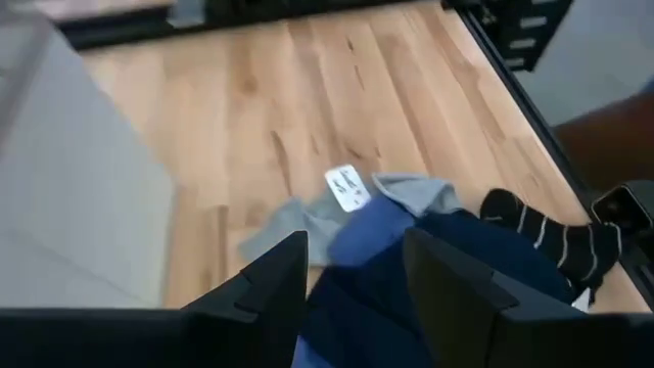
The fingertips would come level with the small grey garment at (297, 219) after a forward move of 193 millimetres.
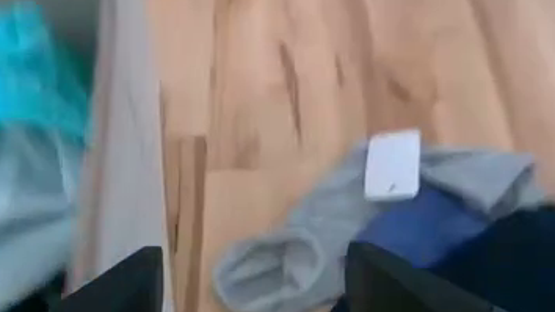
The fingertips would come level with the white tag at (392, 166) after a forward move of 223 millimetres.
